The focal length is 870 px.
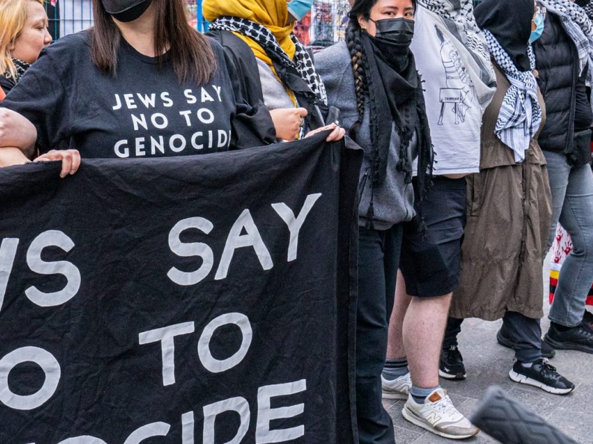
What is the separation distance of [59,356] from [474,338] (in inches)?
136

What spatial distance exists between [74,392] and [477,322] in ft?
12.4

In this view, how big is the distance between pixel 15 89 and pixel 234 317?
93 centimetres

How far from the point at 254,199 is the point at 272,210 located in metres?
0.08

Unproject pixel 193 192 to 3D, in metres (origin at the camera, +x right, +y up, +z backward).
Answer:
(-0.30, 0.09, -2.47)

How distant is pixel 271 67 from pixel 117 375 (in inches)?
49.3

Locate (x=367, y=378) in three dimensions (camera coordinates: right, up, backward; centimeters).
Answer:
(25, -57, -330)

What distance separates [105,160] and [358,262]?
118cm

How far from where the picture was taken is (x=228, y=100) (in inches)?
106

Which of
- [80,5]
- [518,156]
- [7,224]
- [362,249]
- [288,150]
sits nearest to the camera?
[7,224]

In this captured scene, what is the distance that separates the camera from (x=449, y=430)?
390 centimetres

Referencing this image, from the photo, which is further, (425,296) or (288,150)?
(425,296)

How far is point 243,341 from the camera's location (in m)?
2.64

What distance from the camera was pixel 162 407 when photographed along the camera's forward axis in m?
2.50

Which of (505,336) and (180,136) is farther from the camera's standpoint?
(505,336)

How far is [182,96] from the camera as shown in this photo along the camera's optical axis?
8.48ft

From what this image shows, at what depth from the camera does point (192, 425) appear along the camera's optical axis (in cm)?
256

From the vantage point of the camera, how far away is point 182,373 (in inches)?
99.6

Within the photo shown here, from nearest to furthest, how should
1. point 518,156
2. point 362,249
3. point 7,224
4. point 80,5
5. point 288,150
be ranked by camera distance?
point 7,224
point 288,150
point 362,249
point 518,156
point 80,5

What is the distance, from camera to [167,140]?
8.24ft

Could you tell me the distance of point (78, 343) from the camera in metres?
2.33

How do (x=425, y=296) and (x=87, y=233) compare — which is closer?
(x=87, y=233)

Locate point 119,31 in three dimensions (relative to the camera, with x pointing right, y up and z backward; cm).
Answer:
(-54, 58, -259)
